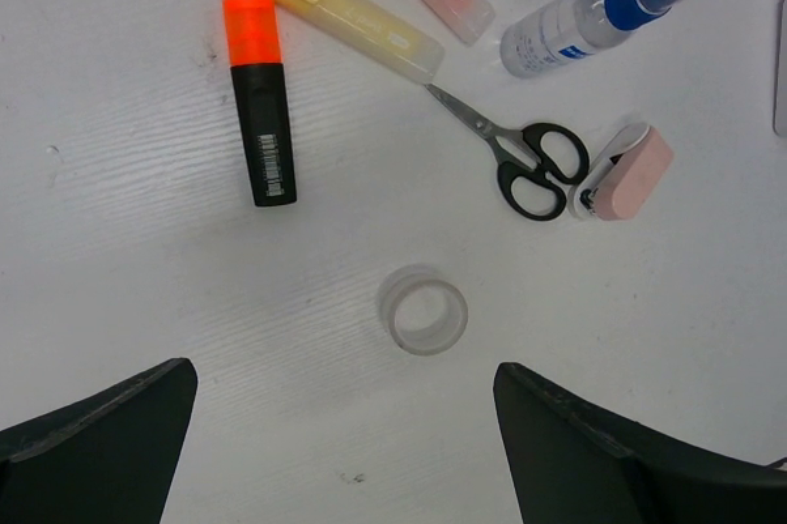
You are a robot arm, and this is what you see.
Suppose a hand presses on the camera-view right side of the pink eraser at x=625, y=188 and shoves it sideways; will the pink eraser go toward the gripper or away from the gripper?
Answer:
Toward the gripper
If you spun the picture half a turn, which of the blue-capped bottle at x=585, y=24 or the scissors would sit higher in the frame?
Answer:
The scissors
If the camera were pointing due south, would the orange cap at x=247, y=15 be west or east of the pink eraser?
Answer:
East
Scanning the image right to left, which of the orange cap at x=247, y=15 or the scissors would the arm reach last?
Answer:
The orange cap
